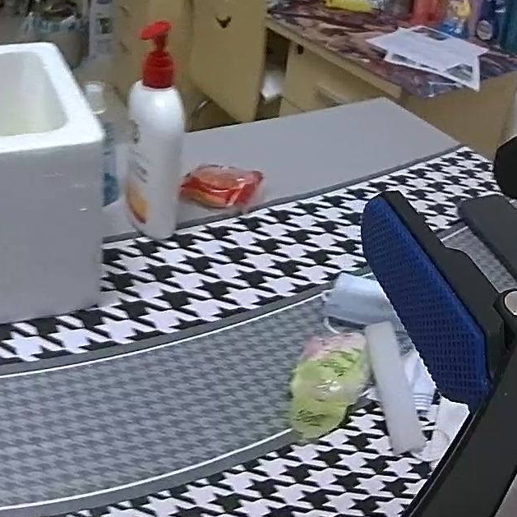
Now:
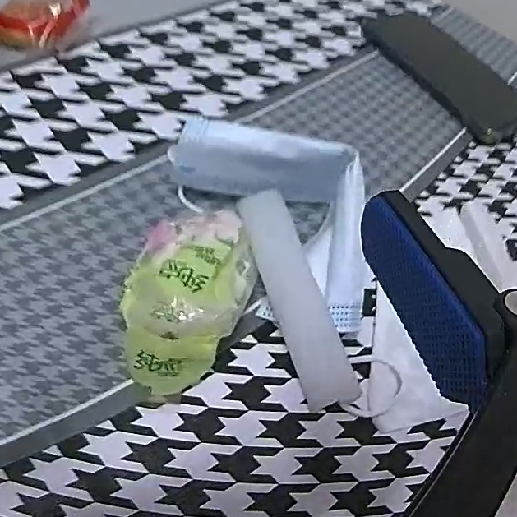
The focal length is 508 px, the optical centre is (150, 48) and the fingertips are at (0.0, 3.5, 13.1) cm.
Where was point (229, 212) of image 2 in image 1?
[358, 333]
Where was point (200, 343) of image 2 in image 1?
[337, 406]
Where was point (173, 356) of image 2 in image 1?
[321, 412]
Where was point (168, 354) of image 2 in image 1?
[319, 411]
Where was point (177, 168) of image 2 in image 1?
[328, 305]
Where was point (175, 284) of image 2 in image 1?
[329, 371]
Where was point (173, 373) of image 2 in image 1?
[318, 424]
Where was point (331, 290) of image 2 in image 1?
[415, 384]
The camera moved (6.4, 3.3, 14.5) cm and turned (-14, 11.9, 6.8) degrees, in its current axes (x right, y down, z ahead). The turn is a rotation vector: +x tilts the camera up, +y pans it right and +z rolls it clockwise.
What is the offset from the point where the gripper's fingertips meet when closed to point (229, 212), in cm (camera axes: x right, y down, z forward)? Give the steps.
Match in image 1: (358, 333)
Lens distortion: too large to triangulate
Depth ≈ 23.2 cm
Right of the camera ≈ 3.8 cm
Down from the camera ≈ 7.9 cm
From the fingertips = (right, down, depth) - fingertips = (3.8, 7.9, 23.2) - (0.0, 3.5, 13.1) = (3.8, 4.4, 10.1) cm
Between the fingers? no
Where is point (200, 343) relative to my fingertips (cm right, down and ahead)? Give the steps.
Match in image 1: (337, 406)
Lens distortion: too large to triangulate
Depth ≈ 17.2 cm
Right of the camera ≈ 1.9 cm
Down from the camera ≈ 11.4 cm
From the fingertips = (right, down, depth) - fingertips = (1.9, 11.4, 17.2) - (0.0, 3.5, 13.1) = (1.9, 7.9, 4.1) cm
Between the fingers? no
